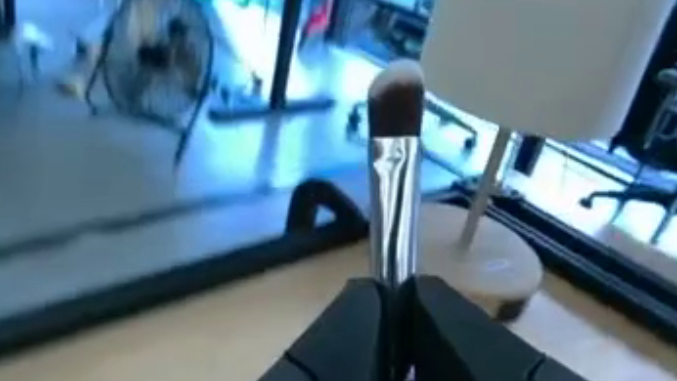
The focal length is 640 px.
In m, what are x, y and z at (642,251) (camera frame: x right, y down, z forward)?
(0.330, 0.066, 0.688)

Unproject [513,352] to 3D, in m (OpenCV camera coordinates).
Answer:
(0.021, 0.020, 0.077)

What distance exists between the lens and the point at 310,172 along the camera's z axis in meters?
2.918

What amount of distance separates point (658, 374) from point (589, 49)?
0.280m

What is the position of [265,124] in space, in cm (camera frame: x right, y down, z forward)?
(-38.1, -34.3, 330.0)

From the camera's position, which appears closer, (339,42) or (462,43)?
(462,43)

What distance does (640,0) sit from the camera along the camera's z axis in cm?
39.8

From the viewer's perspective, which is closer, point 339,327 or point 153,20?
point 339,327

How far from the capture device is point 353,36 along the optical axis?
4.396 m

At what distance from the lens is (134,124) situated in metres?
2.967

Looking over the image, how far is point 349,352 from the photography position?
3.05 inches

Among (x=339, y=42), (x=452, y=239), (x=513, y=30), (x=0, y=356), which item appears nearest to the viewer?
(x=0, y=356)

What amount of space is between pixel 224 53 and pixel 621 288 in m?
3.341

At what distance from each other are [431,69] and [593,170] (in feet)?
9.203

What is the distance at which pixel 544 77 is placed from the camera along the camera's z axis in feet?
1.400

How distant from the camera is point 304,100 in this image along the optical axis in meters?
3.600

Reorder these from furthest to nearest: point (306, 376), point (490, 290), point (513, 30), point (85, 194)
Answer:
1. point (85, 194)
2. point (490, 290)
3. point (513, 30)
4. point (306, 376)

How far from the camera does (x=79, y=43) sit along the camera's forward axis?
11.950ft

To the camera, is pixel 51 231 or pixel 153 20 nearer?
pixel 51 231

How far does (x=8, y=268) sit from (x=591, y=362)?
5.968ft

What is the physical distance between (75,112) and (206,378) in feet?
9.244

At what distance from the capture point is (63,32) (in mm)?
3705

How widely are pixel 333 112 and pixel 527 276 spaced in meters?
3.166
